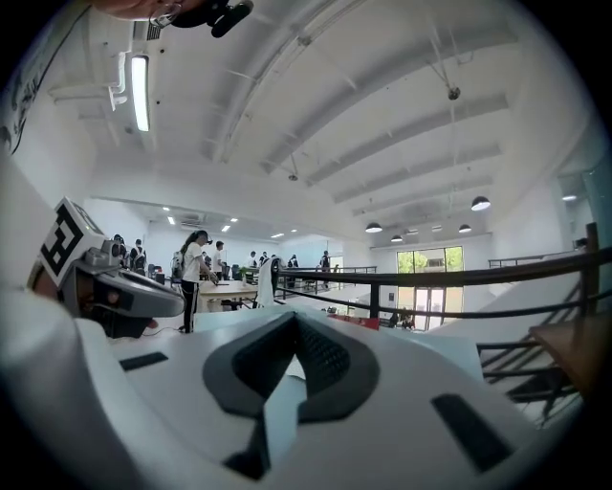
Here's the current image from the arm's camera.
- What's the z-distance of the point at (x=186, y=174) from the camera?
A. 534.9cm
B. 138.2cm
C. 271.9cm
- C. 271.9cm
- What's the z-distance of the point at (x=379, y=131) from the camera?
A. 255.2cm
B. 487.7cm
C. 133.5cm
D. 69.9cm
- A. 255.2cm
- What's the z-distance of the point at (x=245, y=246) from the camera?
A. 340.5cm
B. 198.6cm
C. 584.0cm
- C. 584.0cm
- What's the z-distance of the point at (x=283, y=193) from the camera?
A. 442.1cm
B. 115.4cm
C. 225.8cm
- A. 442.1cm
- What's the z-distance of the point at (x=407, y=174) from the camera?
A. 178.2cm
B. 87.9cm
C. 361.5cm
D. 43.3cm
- C. 361.5cm
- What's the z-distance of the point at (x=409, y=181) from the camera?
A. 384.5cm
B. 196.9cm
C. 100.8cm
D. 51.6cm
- A. 384.5cm
